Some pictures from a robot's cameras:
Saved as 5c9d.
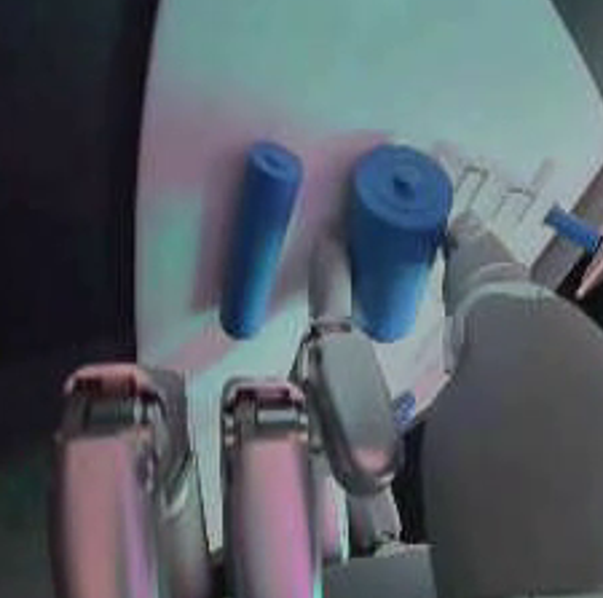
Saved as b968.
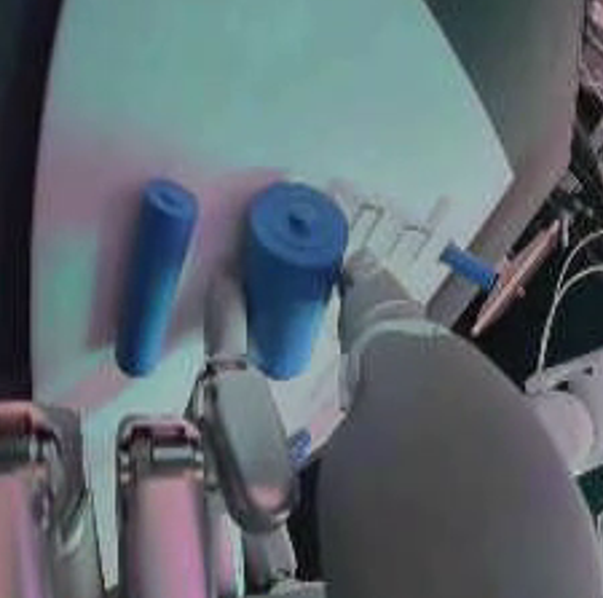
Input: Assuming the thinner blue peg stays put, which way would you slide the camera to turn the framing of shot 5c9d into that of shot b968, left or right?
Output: right
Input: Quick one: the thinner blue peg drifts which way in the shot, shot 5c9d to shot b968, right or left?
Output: left
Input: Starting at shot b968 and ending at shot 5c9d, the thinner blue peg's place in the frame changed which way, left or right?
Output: right
